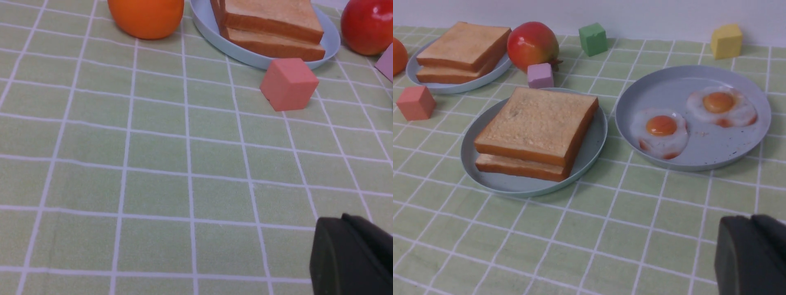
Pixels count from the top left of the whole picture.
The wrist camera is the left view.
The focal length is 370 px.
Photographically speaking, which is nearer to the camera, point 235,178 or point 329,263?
point 329,263

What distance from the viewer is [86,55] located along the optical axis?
344 mm

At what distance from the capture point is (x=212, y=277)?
22.6 centimetres

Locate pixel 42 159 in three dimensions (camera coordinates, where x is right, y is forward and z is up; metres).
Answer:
(-0.106, 0.255, -0.008)

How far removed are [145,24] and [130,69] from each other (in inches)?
1.99

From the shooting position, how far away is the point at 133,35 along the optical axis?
376 mm

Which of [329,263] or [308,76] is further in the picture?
[308,76]

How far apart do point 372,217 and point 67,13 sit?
344mm

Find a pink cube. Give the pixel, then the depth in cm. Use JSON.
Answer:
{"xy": [289, 82], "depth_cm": 33.3}

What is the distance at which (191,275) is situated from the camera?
224 millimetres

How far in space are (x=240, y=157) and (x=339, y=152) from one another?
0.326 ft

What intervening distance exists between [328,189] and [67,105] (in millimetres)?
220

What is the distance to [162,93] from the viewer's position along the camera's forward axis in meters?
0.334

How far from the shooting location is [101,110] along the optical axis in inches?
11.83

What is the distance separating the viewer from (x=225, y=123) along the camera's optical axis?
32.7 centimetres

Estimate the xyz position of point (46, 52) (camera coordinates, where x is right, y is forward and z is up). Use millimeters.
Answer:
(-134, 332, 85)

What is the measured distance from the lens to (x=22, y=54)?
12.73 inches

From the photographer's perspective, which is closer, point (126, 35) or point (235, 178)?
point (235, 178)
